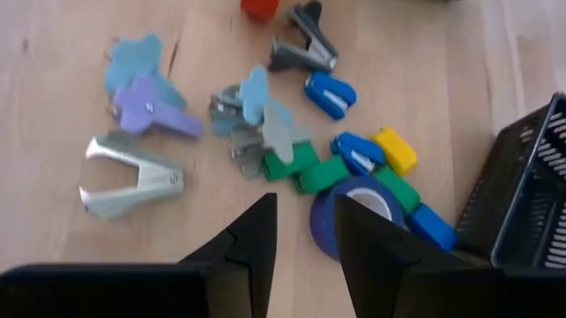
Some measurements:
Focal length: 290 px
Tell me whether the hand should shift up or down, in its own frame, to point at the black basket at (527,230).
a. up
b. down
b. down
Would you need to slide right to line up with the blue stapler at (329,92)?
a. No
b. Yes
b. Yes
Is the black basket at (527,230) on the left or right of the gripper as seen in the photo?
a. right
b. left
a. right
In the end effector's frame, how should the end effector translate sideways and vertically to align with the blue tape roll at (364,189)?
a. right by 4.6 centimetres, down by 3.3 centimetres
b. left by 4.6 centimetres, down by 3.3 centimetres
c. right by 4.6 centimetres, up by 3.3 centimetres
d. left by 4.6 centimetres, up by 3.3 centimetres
a. right by 4.6 centimetres, down by 3.3 centimetres
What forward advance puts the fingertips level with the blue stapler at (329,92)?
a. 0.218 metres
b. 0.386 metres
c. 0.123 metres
c. 0.123 metres
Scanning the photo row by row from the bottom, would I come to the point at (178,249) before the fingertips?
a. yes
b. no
a. yes
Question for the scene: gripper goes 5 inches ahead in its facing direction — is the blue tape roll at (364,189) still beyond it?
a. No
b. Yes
a. No
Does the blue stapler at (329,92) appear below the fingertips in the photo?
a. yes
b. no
b. no
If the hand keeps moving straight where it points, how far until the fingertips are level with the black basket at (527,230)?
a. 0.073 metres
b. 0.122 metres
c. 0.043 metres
b. 0.122 metres
